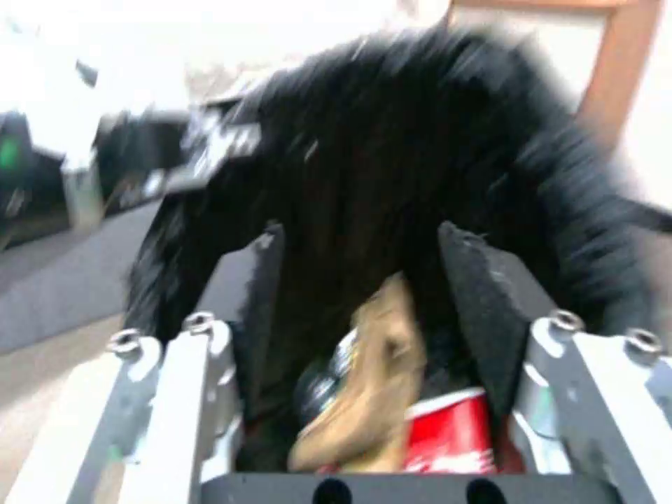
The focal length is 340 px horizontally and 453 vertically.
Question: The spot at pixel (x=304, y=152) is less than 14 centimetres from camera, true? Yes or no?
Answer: no

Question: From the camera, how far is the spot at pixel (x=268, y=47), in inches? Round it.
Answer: 27 inches

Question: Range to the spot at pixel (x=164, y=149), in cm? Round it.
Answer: 20 centimetres

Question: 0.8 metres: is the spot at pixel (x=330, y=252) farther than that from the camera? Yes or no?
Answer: no

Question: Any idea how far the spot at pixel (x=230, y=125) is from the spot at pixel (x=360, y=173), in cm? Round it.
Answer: 12 centimetres

